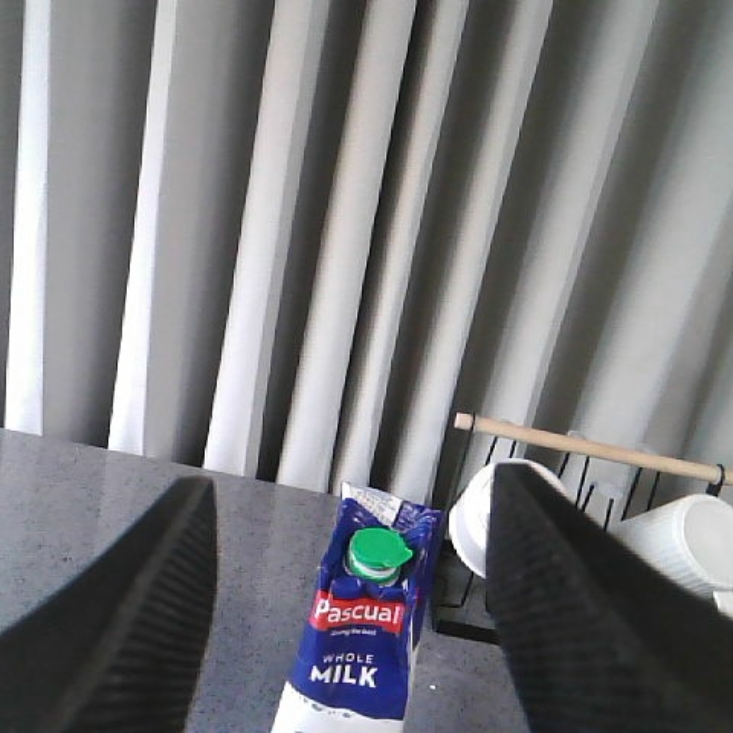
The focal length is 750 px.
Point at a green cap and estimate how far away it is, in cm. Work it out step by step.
Position in the image: (377, 550)
Edge pixels: (349, 547), (406, 561)
Span in pixels = sqrt((406 - 349)**2 + (561 - 547)**2) = 59 px
Actual span ~ 3.2 cm
Distance from the camera = focal length * actual span / span in pixels = 750 * 3.2 / 59 = 40.7 cm
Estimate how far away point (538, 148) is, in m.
0.74
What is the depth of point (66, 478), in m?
0.76
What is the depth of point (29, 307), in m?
0.79
